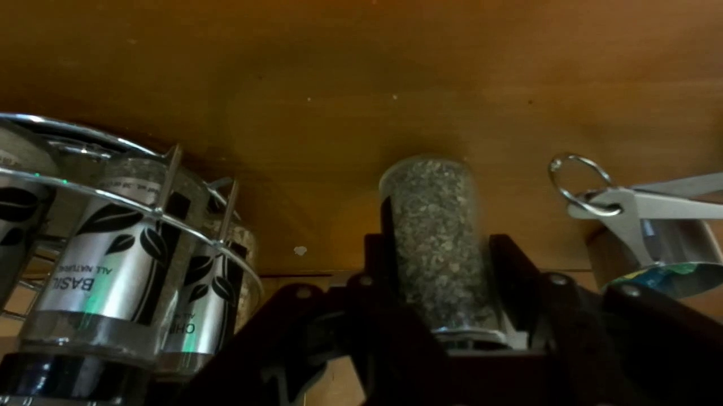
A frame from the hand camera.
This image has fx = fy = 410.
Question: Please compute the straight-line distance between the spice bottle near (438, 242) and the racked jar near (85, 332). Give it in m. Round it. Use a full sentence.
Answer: A straight line from the spice bottle near (438, 242) to the racked jar near (85, 332) would be 0.12 m long.

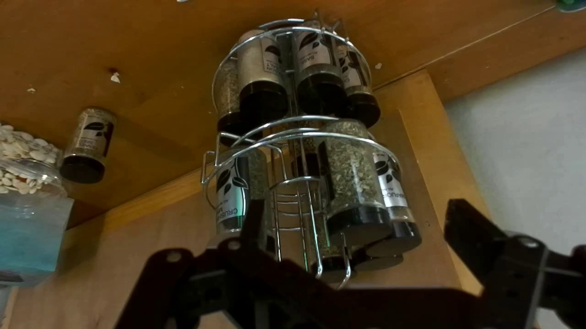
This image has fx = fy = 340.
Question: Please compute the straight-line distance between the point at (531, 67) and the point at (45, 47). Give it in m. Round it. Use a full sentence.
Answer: A straight line from the point at (531, 67) to the point at (45, 47) would be 0.58 m long.

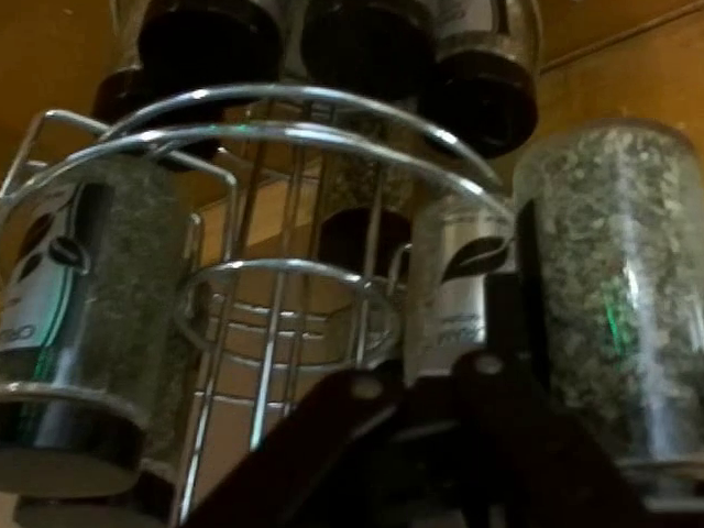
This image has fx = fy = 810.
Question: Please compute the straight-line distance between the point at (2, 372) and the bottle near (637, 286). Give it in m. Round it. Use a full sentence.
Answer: A straight line from the point at (2, 372) to the bottle near (637, 286) would be 0.17 m long.

